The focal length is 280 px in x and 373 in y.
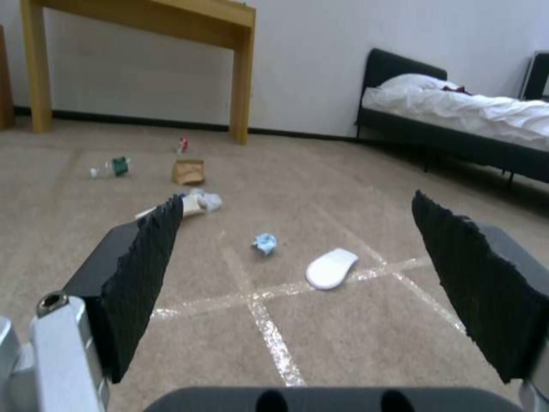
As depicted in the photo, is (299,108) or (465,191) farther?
(299,108)

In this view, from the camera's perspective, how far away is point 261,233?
106.8cm

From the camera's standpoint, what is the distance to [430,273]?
1.00 m

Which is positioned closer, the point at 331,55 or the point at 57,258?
the point at 57,258

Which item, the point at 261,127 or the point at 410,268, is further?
the point at 261,127

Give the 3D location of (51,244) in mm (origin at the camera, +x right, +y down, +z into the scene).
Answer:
(-654, 85, 809)

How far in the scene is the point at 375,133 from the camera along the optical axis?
135.78 inches

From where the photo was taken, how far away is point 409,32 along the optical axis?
10.938 ft

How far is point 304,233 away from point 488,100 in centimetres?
197.1

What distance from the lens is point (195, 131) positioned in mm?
2448

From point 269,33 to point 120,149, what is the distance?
1.60 m

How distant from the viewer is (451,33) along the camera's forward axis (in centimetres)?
364.6

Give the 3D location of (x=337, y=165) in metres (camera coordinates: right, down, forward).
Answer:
(0.493, -0.239, 2.205)

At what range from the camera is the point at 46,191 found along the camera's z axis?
42.73 inches

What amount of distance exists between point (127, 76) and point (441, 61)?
3.75 m

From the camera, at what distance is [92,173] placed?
4.058 feet

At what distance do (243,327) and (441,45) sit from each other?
4.11 meters
